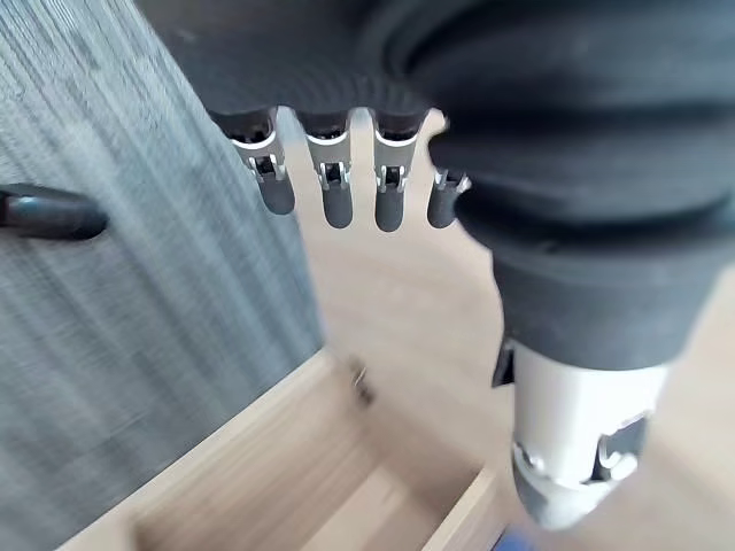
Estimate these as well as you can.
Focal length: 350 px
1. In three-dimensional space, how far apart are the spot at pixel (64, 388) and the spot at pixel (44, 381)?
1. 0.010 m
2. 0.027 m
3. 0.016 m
2
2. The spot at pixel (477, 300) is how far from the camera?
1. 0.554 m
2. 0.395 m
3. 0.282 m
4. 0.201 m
2
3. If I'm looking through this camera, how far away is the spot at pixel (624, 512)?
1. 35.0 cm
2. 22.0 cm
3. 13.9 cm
1
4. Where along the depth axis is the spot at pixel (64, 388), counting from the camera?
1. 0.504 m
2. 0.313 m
1
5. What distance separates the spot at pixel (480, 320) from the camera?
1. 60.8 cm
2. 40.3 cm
2
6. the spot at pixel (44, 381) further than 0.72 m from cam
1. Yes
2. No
2
